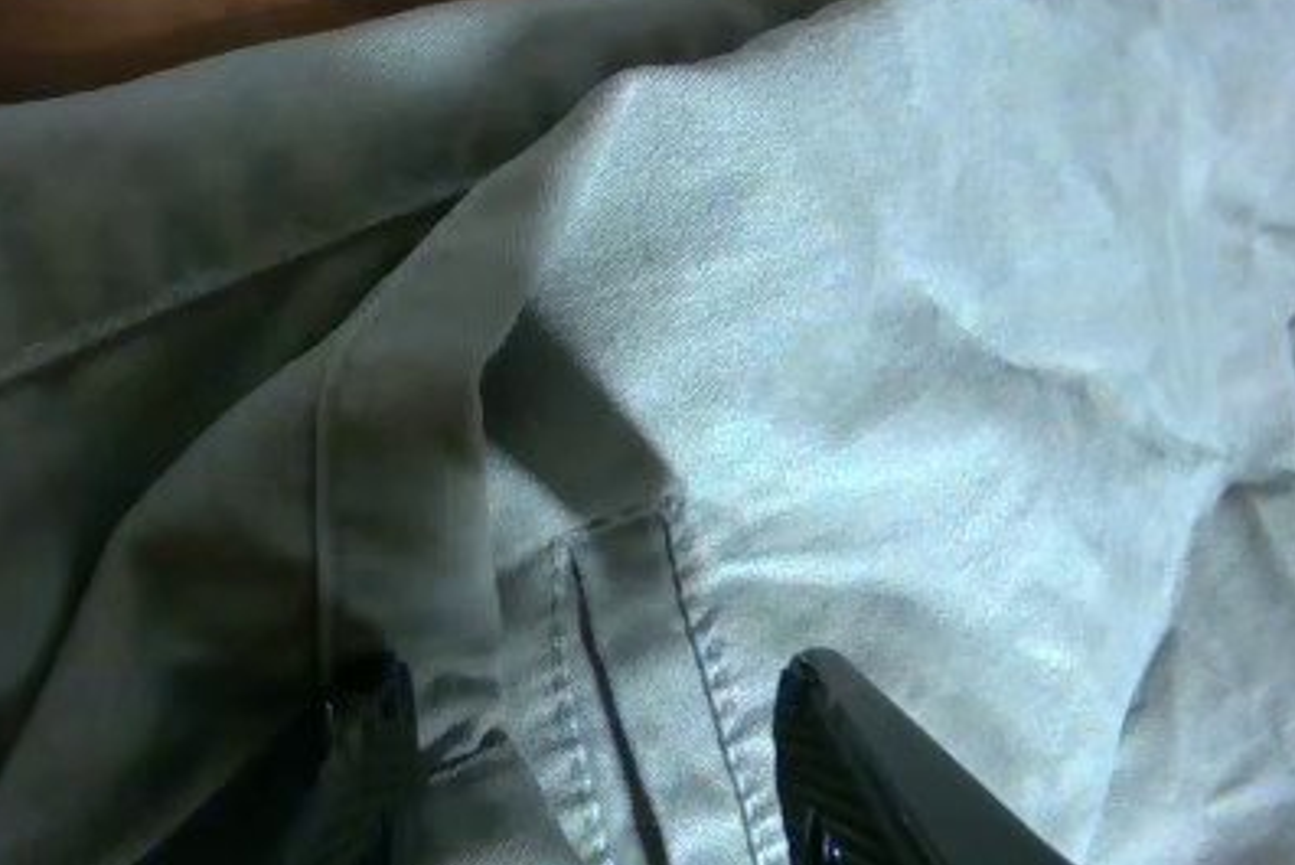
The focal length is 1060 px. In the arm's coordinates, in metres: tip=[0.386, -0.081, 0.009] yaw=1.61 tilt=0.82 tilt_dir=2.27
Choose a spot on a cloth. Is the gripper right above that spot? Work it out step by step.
Cloth: pixel (905, 301)
Where the gripper would land: (514, 675)
Error right in the image ≈ 0.057 m
Error up in the image ≈ 0.039 m
Image right, in the arm's axes = (cos(yaw), sin(yaw)) = (cos(1.61), sin(1.61)) = (-0.039, 0.999)
Image up, in the arm's axes = (-sin(yaw), cos(yaw)) = (-0.999, -0.039)
Move = error right * image right + error up * image up = 0.057 * (-0.039, 0.999) + 0.039 * (-0.999, -0.039) = (-0.041, 0.055) m
New position = tip + move = (0.386, -0.081) + (-0.041, 0.055) = (0.345, -0.026) m
Length of the move = sqrt((-0.041)^2 + 0.055^2) = 0.069 m
Lined up (within 0.02 m)? 0.069 >= 0.02, so no
